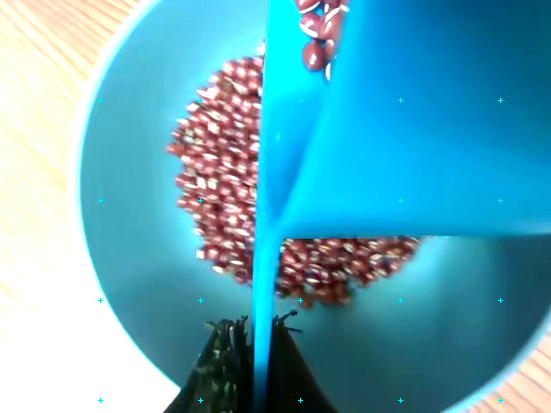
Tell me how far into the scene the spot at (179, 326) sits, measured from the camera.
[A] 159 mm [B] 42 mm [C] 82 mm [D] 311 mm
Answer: [A] 159 mm
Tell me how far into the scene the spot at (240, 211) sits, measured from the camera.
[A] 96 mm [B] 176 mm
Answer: [B] 176 mm
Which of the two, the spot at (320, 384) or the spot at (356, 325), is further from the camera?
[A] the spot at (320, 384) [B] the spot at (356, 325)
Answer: [B] the spot at (356, 325)
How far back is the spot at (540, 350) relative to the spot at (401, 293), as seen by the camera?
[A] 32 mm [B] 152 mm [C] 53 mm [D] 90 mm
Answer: [A] 32 mm
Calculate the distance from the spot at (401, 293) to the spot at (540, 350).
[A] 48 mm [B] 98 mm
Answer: [B] 98 mm
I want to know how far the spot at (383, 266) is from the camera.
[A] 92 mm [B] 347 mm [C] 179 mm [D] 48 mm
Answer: [C] 179 mm
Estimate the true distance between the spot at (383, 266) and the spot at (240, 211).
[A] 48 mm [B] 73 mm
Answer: [B] 73 mm
